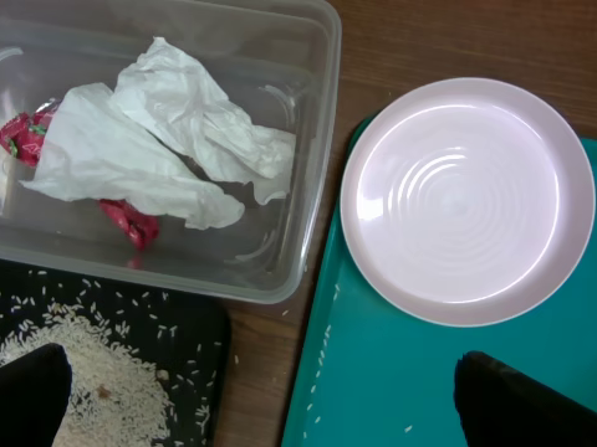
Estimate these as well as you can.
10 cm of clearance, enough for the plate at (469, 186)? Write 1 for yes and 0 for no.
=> 0
